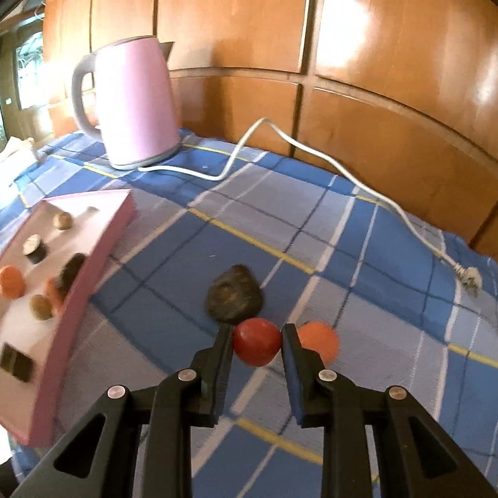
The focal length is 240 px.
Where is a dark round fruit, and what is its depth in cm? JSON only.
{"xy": [233, 293], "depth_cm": 18.1}
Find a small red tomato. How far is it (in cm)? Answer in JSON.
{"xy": [256, 342], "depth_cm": 10.8}
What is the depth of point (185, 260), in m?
0.23
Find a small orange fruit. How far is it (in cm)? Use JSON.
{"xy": [318, 339], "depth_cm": 15.5}
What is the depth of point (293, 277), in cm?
22.7
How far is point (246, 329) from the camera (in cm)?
11.2
